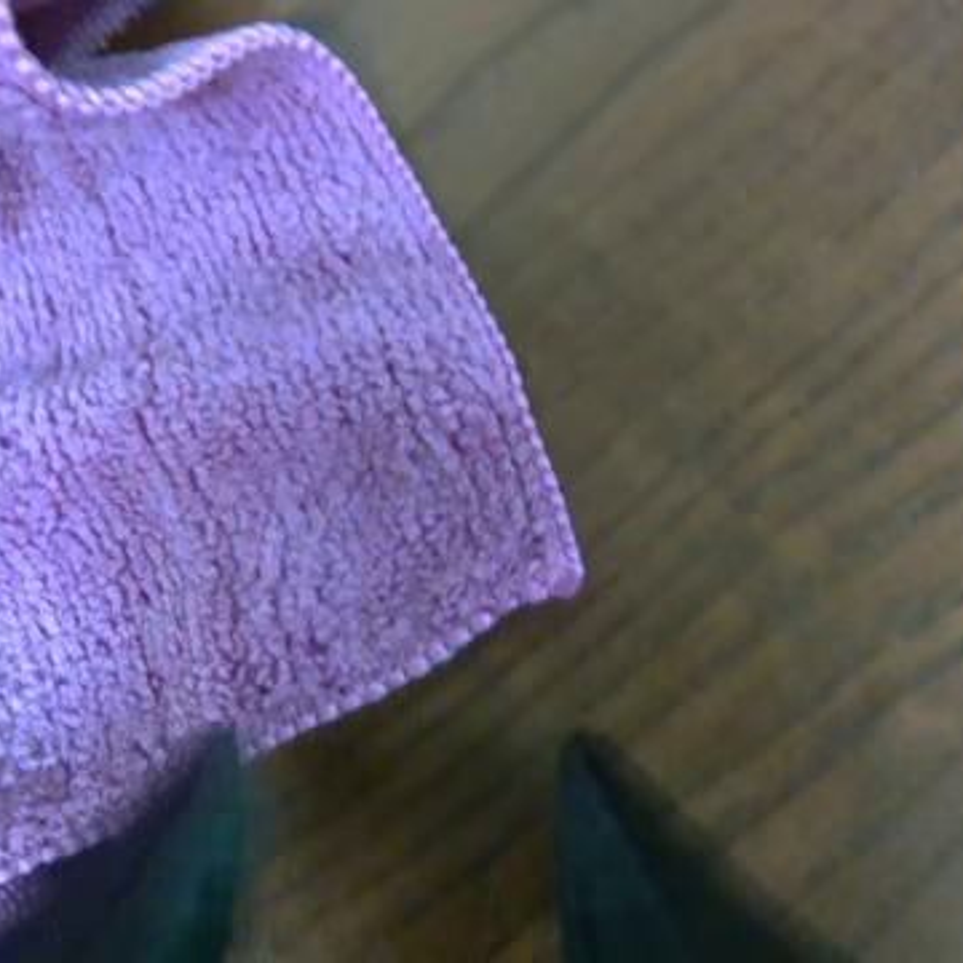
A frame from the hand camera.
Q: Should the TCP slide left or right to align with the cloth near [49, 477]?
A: Left
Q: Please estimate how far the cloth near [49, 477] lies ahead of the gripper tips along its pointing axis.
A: 3.1cm
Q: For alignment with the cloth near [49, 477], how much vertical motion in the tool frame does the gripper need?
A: 2.4cm up
